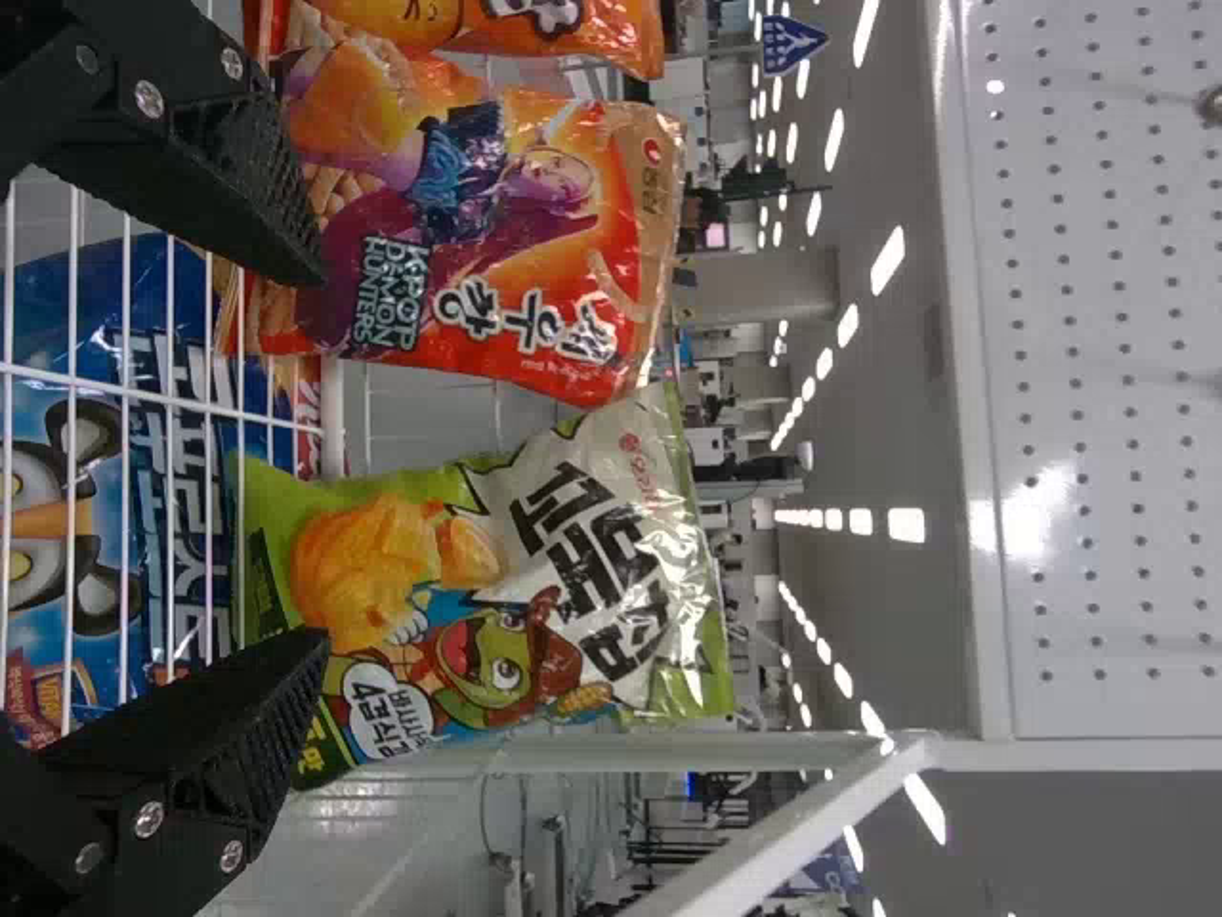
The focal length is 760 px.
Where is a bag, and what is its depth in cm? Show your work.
Location: (489, 593)
Opposite edges: (246, 628), (705, 546)
Size in pixels = sqrt((705 - 246)**2 + (628 - 546)**2) = 466 px
Physical size ~ 21.3 cm
Distance = focal length * physical size / size in pixels = 760 * 21.3 / 466 = 34.7 cm
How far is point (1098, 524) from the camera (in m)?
0.367
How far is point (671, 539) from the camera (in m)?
0.362
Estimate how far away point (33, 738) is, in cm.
35.1
